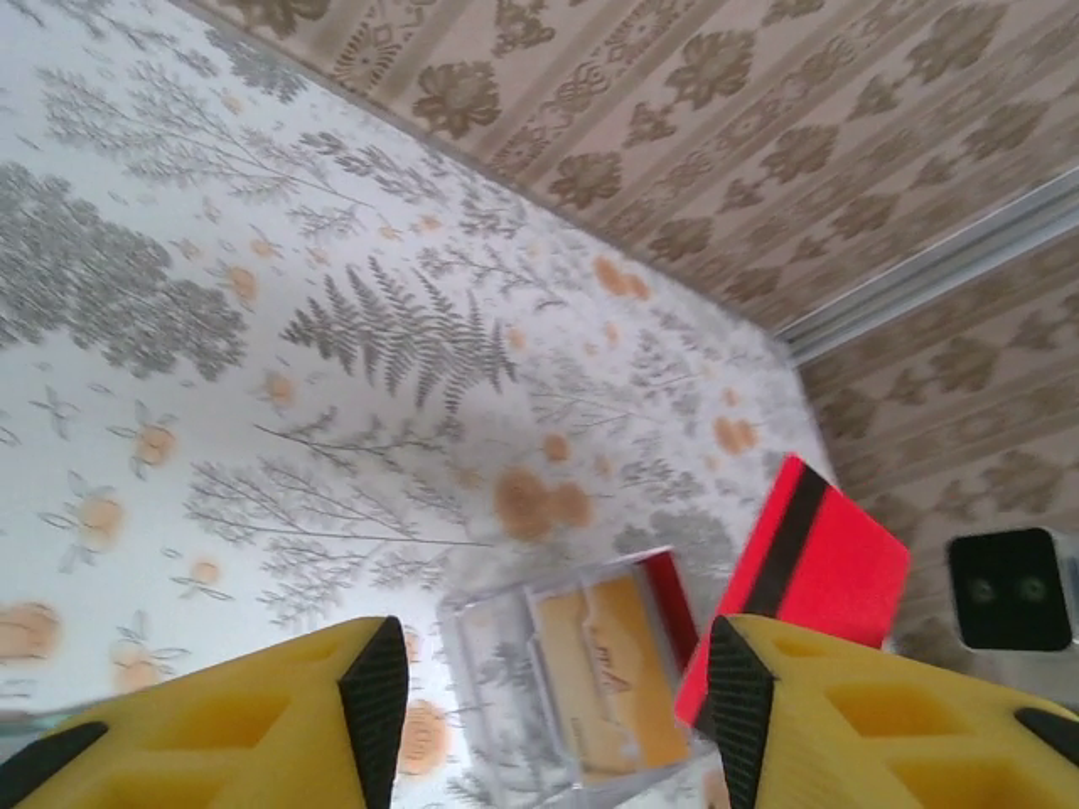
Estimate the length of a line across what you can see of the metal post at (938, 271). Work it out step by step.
Actual size ≈ 5.3 cm
Edge pixels: (927, 250), (948, 290)
Apparent size = √((948 - 927)² + (290 - 250)²) = 45 px
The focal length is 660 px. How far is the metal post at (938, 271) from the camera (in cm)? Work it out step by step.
Distance = focal length · actual size / apparent size = 660 · 5.3 / 45 = 77.7 cm
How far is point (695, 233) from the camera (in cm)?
66.9
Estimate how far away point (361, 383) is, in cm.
34.6
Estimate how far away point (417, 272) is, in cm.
41.1
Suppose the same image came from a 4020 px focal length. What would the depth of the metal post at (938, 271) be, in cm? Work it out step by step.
Distance = focal length · actual size / apparent size = 4020 · 5.3 / 45 = 473.5 cm
